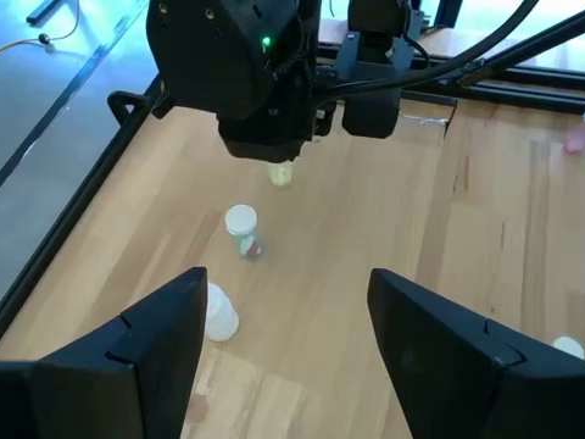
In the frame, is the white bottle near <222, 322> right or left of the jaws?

Left.

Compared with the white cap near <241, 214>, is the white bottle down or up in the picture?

Down.

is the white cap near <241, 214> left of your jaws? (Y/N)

Y.

